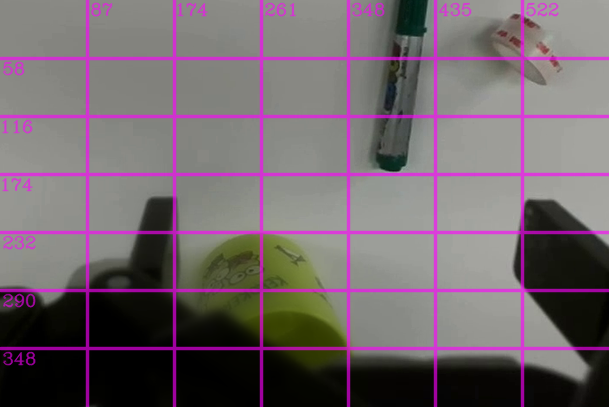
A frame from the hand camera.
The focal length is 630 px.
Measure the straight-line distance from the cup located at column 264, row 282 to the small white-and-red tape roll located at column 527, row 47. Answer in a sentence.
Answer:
They're about 7.9 in apart.
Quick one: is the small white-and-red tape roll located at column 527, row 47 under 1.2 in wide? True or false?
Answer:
False.
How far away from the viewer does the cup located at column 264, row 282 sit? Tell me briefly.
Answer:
Approximately 14.2 in.
